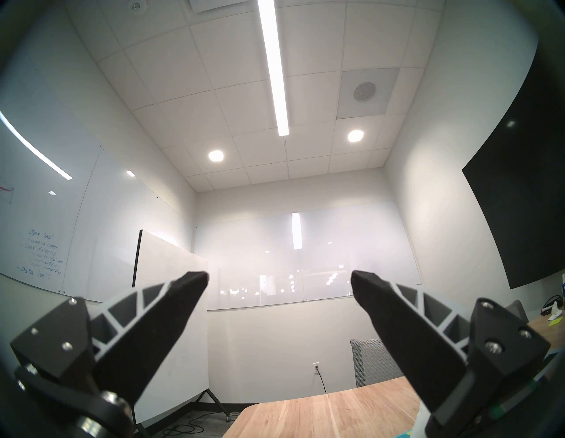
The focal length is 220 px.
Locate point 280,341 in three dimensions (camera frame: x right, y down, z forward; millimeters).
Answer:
(-11, 1479, 2462)

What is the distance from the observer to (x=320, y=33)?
5.129 feet

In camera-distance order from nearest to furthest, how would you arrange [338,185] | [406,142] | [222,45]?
[222,45] < [406,142] < [338,185]

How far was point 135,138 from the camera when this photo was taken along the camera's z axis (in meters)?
2.073

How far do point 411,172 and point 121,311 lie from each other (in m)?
3.021

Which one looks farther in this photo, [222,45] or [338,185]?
[338,185]

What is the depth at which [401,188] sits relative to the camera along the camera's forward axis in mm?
2827

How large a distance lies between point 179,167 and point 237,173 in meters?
0.813

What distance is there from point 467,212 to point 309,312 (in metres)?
1.967

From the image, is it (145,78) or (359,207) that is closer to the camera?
(145,78)

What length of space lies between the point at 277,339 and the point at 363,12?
131.69 inches

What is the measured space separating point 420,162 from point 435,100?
0.700 metres

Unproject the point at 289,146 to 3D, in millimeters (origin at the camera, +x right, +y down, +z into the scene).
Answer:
(115, -924, 2756)

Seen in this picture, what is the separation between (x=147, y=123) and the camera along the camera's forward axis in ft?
7.132

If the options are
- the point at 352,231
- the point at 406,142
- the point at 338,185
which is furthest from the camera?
the point at 338,185

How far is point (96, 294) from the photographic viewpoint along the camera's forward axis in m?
1.380

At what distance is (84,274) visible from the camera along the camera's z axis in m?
1.302

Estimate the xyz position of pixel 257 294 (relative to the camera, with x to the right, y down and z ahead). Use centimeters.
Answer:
(-30.1, 98.9, 272.7)

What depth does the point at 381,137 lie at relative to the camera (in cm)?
273.1

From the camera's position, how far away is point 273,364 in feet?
7.736

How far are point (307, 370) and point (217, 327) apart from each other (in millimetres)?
1208

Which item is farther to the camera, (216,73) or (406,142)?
(406,142)

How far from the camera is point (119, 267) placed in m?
1.665
